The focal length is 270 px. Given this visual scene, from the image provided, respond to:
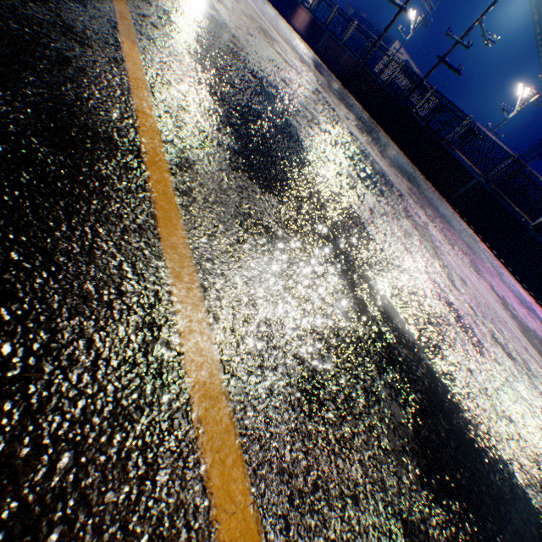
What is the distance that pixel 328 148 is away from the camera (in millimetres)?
4262

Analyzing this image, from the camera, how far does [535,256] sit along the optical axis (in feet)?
31.4

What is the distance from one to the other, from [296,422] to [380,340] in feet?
3.28

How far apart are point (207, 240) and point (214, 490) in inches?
39.9

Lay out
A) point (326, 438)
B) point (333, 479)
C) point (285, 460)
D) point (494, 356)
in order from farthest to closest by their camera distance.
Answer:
point (494, 356) → point (326, 438) → point (333, 479) → point (285, 460)

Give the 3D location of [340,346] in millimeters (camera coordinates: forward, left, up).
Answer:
(1538, -392, -430)

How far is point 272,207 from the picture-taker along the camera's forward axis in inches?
80.0

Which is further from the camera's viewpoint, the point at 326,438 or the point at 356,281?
the point at 356,281

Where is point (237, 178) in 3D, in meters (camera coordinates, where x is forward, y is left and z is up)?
(1.97, 0.24, 0.67)

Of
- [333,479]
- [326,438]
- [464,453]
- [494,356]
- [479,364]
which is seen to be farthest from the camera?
[494,356]

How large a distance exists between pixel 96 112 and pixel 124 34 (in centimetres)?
139

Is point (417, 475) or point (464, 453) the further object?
point (464, 453)

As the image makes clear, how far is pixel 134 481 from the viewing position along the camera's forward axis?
70cm

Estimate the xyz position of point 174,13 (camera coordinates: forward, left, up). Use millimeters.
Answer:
(3533, 1264, 3362)

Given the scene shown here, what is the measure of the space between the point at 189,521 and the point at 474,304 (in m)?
4.62

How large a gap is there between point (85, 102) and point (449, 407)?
2917mm

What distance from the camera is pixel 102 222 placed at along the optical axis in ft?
3.59

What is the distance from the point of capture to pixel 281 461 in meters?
0.96

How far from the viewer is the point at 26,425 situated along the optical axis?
0.65 meters

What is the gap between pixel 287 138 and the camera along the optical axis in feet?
10.8

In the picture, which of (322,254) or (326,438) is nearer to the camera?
(326,438)

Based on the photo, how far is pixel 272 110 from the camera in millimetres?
3613

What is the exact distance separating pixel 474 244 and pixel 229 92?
9147 mm
